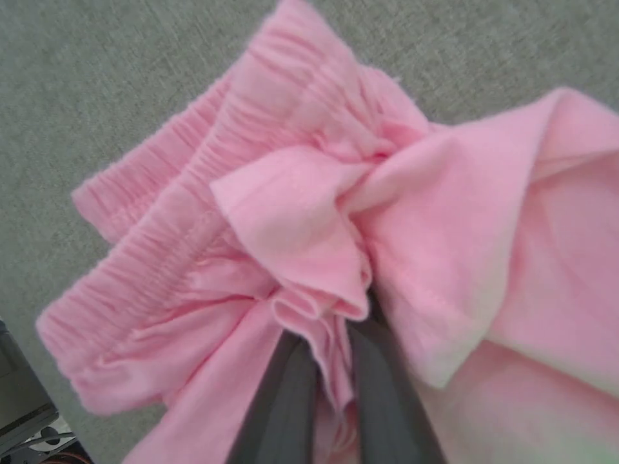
In terms of distance to the camera, which is greater: point column 454, row 93 or point column 28, row 241?
point column 28, row 241

In terms of distance to the camera, which is greater: point column 28, row 331 or point column 365, row 46?
point column 28, row 331

Point column 85, row 72 is how far from the camera in centimeters? Just the number.
11.8

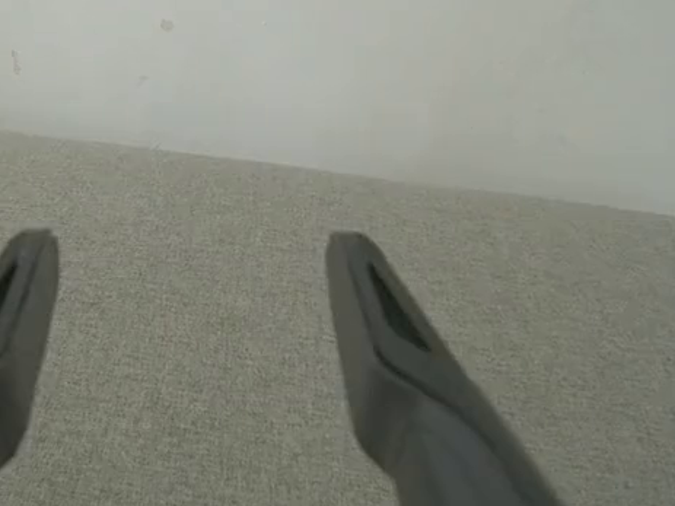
In terms of distance to the camera, which is greater: point column 311, row 225 or point column 395, row 436?
point column 311, row 225

In terms of distance to the camera, which is greater: point column 615, row 222 or point column 669, row 425?
point column 615, row 222

Point column 579, row 350 is how far from the camera in centimeters? Just the number.
38.1

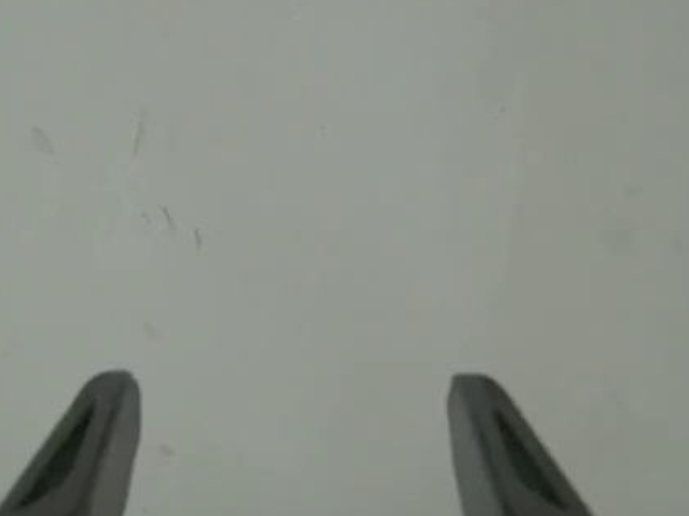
Point column 586, row 79 is how far from the camera in centimeters? Just the number.
49.0

